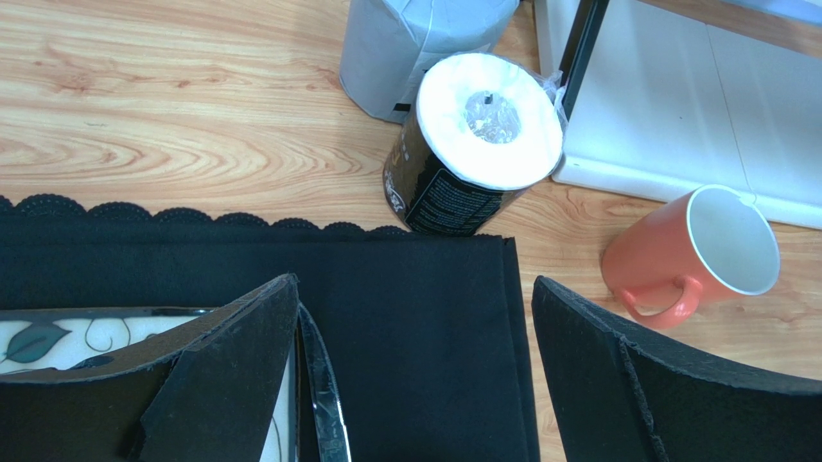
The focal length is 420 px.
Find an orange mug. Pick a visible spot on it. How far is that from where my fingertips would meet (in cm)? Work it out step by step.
Where the fingertips would meet: pixel (414, 287), depth ≈ 14.9 cm
Orange mug: pixel (691, 257), depth ≈ 27.6 cm
Ahead = object depth − fingertip depth = 27.6 − 14.9 = 12.7 cm
Right of the fingertips ≈ 18.5 cm
Down from the fingertips ≈ -0.4 cm
Straight-line distance = √(ahead² + right² + down²) = √(12.7² + 18.5² + (-0.4)²) = 22.4 cm
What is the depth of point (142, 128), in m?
0.30
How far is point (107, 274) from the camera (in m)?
0.25
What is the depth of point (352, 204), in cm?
32.6
